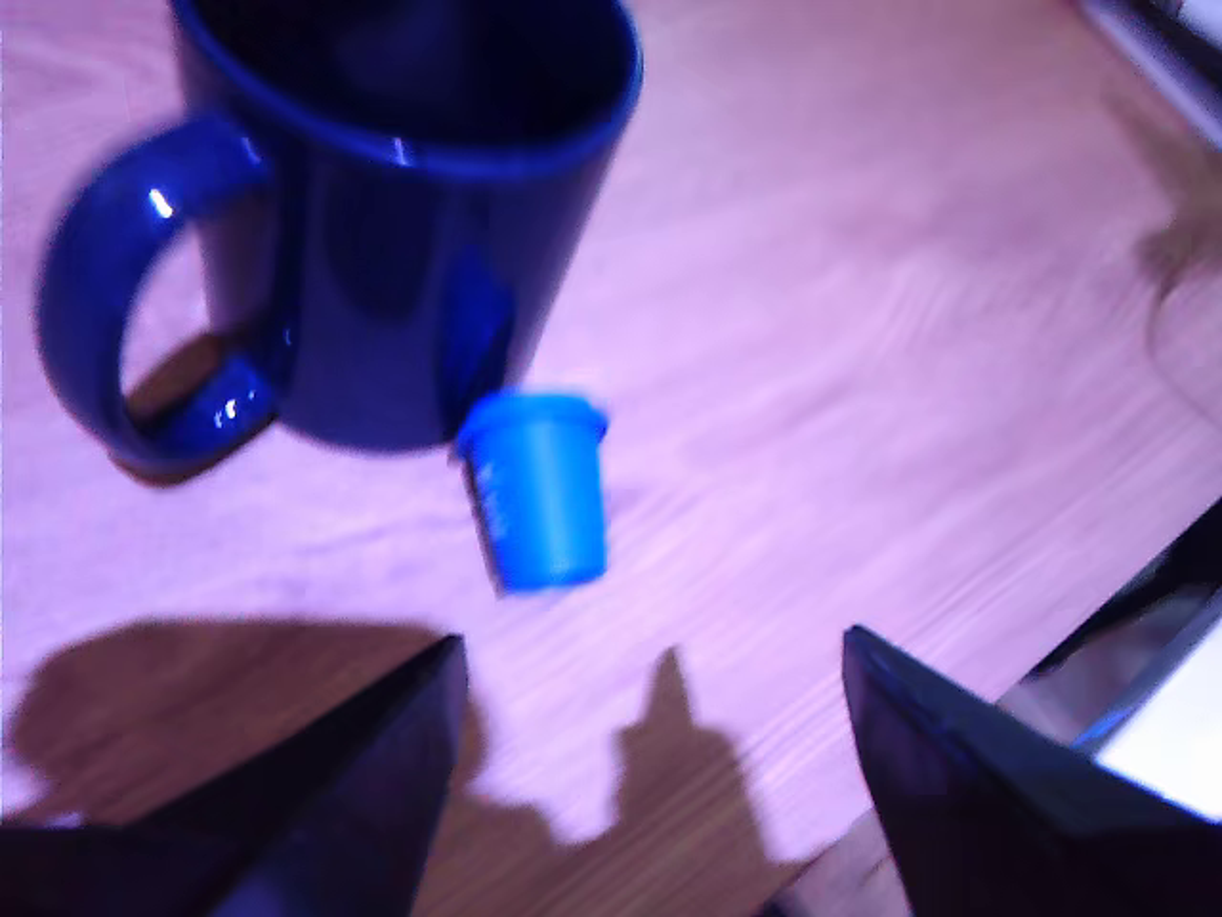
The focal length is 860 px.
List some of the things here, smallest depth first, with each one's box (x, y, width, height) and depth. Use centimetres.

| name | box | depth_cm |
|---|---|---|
| dark blue mug | [36, 0, 606, 476] | 14.0 |
| blue plastic cup | [454, 394, 153, 198] | 19.0 |

